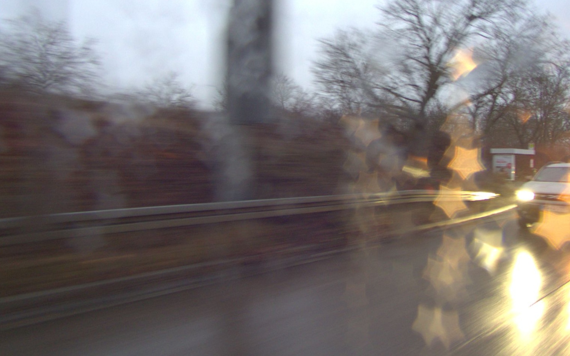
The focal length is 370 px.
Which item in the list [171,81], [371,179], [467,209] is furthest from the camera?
[171,81]

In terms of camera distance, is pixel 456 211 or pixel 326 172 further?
pixel 456 211

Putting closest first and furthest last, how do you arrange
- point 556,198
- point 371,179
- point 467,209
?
1. point 556,198
2. point 371,179
3. point 467,209

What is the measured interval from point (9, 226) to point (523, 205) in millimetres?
9815

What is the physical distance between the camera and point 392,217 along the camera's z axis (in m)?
8.24

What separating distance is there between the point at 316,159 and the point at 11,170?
20.9ft

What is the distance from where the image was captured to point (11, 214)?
17.6 feet

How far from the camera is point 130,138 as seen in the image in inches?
333

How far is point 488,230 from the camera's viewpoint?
852 centimetres

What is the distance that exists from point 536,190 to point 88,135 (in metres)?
10.0

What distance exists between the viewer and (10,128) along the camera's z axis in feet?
24.7

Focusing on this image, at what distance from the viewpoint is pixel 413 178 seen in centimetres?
1085

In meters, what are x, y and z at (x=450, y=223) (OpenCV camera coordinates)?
(4.29, 1.12, 9.49)

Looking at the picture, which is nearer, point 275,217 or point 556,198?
point 275,217

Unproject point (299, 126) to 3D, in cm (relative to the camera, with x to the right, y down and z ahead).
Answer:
(69, -233, 1731)

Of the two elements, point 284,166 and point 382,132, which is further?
point 382,132

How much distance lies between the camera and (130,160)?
7702 mm

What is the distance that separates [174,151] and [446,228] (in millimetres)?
7046

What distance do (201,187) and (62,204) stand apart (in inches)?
99.7

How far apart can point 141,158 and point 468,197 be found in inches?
379

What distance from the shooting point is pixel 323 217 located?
7.23 meters

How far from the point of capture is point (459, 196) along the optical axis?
11.2 meters

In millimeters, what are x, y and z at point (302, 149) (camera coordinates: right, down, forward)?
(496, -749, 10138)
